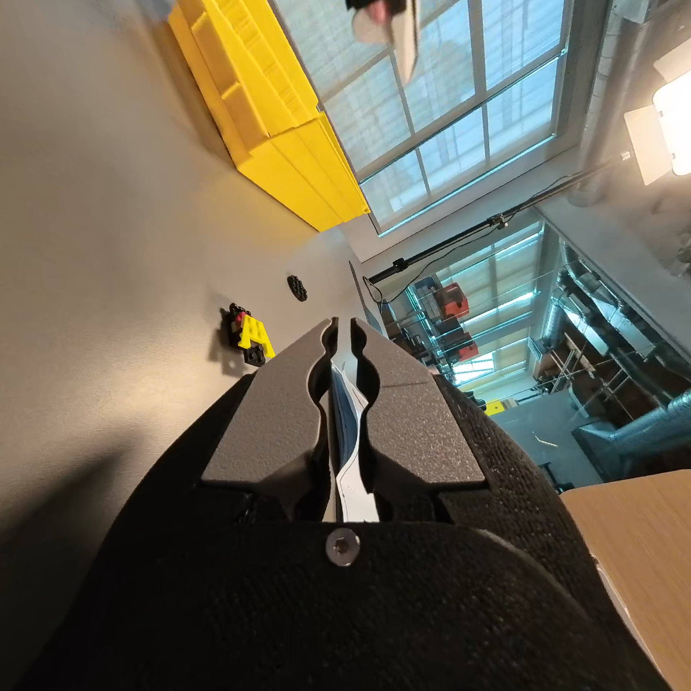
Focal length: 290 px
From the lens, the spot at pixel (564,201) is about 10.0 ft away.
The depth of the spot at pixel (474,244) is 11.6 ft.
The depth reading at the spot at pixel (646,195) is 8.6 ft.
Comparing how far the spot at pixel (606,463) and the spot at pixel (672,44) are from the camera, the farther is the spot at pixel (606,463).
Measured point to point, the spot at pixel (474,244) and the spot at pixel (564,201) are 3.0 ft apart.
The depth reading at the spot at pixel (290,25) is 6.6 ft.
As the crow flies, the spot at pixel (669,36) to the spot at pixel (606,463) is 17.9 ft.
